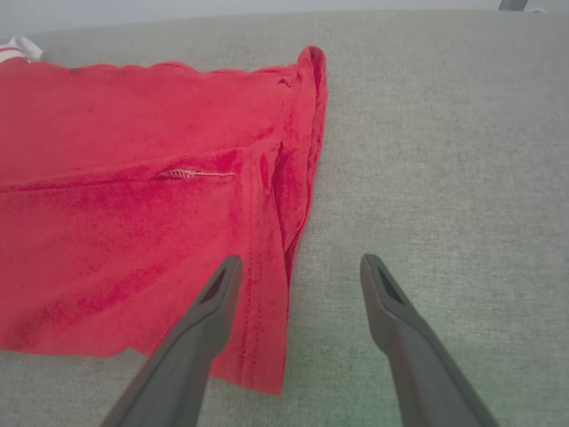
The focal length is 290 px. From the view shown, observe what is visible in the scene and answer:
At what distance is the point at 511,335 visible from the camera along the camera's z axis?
0.136m

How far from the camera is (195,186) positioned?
6.93 inches

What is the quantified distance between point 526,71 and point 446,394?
0.270 metres

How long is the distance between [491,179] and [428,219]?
50 mm

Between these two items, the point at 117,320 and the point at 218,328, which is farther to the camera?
the point at 117,320

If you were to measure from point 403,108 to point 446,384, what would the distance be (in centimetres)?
19.0

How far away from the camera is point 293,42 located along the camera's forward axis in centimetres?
26.3

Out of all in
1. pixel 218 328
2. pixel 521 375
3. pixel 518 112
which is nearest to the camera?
pixel 218 328

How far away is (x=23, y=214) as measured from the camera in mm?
179

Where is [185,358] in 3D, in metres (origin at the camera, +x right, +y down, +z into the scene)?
(-0.023, 0.034, 0.069)

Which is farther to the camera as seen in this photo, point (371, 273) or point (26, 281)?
point (26, 281)

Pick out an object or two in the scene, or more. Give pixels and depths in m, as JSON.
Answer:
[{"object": "T-shirt", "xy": [93, 209], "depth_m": 0.177}]

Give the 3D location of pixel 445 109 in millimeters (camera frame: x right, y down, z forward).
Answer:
(114, -74, 202)

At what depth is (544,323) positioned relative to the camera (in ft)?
0.447

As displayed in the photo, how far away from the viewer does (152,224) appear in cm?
16.9

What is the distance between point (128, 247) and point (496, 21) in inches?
14.16

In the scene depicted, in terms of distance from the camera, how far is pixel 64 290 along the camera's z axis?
0.155 metres

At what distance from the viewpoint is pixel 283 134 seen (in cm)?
18.6
